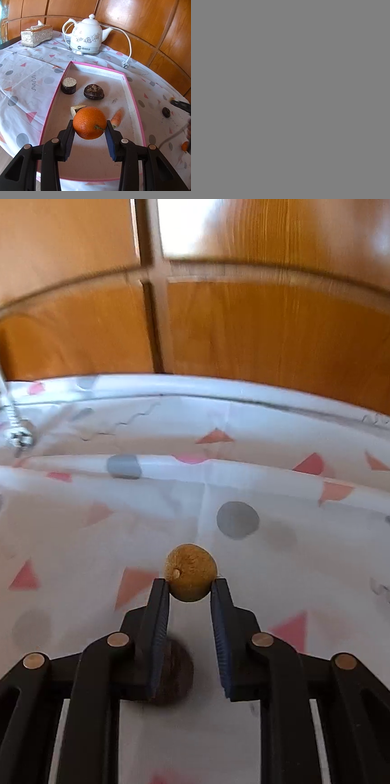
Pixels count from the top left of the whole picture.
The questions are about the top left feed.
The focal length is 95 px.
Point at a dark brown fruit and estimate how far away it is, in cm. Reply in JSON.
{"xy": [93, 91], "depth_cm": 21.9}
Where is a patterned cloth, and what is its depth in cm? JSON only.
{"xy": [12, 76], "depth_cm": 22.7}
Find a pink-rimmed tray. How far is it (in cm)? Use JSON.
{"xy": [133, 113], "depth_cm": 21.7}
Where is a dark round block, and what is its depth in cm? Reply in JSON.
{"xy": [69, 85], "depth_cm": 21.1}
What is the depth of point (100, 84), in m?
0.279
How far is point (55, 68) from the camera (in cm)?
29.2
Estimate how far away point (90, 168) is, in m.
0.129
